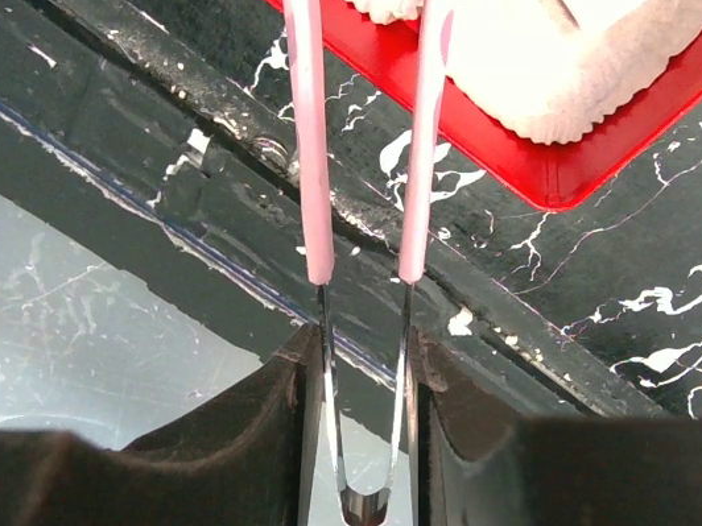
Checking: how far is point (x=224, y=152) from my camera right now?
about 11.2 inches
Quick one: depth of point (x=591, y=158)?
about 7.4 inches
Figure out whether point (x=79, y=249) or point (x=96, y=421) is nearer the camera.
point (x=79, y=249)
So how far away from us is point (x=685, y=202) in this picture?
about 9.2 inches
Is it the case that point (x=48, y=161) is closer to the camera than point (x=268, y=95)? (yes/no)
no
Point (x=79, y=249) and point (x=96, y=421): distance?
about 7.6 inches
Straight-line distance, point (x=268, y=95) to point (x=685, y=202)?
about 7.3 inches
